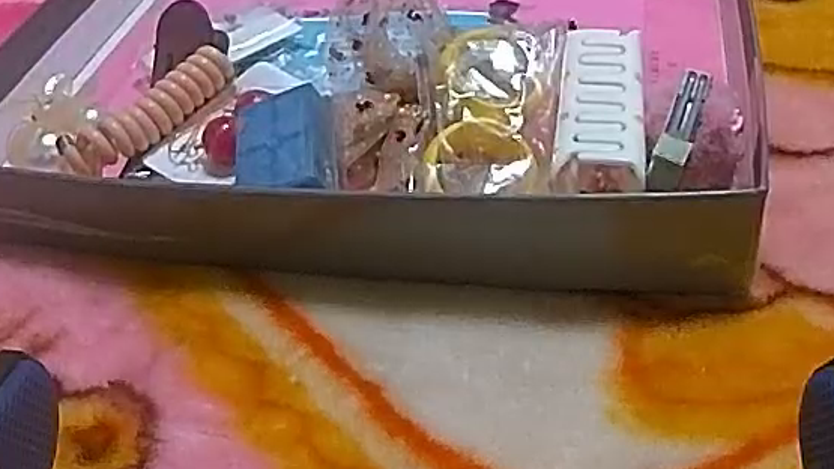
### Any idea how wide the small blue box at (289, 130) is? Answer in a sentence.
The small blue box at (289, 130) is roughly 33 mm across.

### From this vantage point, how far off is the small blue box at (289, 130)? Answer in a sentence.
From where the picture was taken, the small blue box at (289, 130) is about 293 mm away.

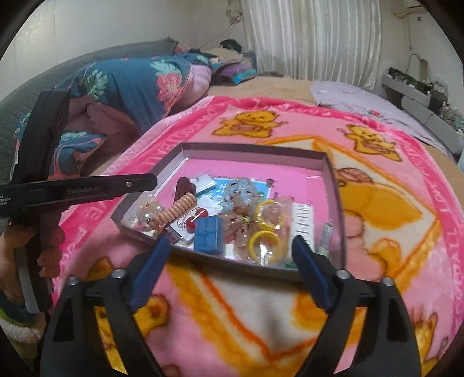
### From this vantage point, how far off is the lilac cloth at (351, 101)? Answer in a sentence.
From where the picture was taken, the lilac cloth at (351, 101) is about 679 mm away.

